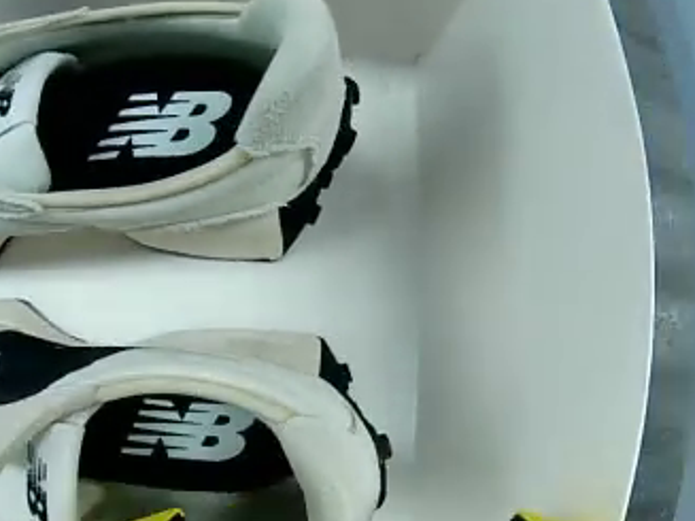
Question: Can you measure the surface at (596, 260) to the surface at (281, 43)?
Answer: about 0.093 meters

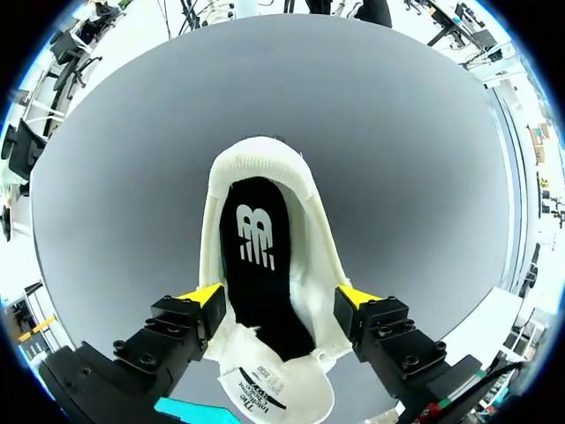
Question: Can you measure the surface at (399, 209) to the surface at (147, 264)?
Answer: about 0.324 meters

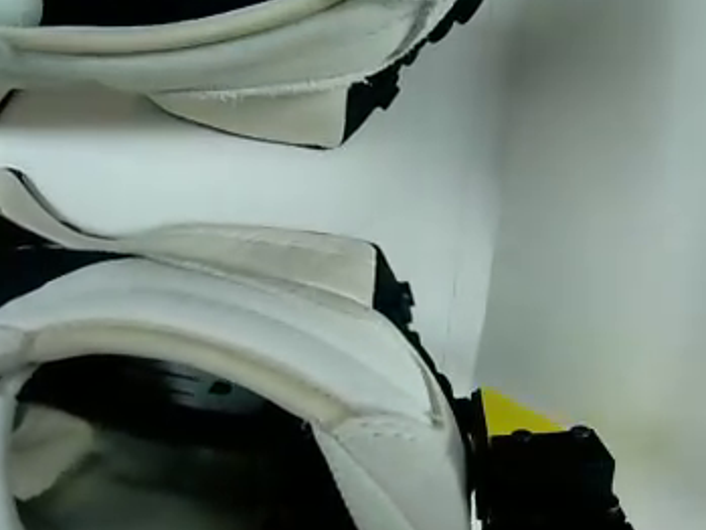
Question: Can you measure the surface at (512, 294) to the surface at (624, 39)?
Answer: about 0.099 meters

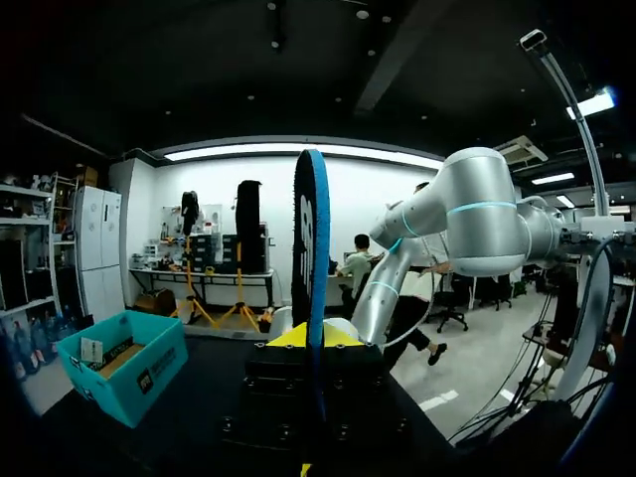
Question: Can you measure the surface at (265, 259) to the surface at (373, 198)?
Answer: about 1.931 meters

